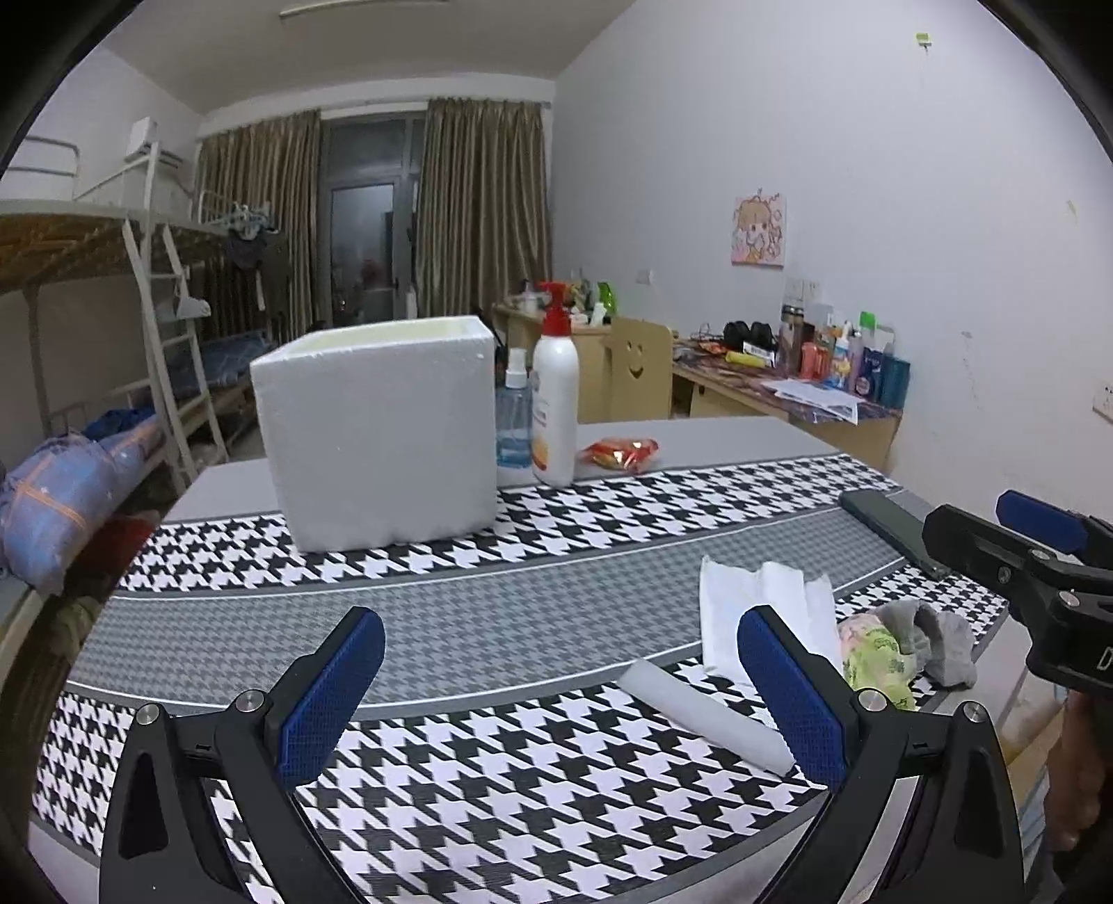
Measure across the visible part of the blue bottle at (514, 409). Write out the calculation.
True span: about 12.9 cm
Edges: (514, 348), (514, 468)
Span in the image = 468 - 348 = 120 px
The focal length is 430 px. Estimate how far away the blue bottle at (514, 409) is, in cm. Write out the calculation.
Distance from the camera = focal length * true span / span in the image = 430 * 12.9 / 120 = 46.2 cm
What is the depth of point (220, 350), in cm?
243.4
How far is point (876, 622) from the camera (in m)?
0.207
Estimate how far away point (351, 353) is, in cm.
24.8
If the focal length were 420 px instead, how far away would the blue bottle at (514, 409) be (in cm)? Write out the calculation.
Distance from the camera = focal length * true span / span in the image = 420 * 12.9 / 120 = 45.1 cm
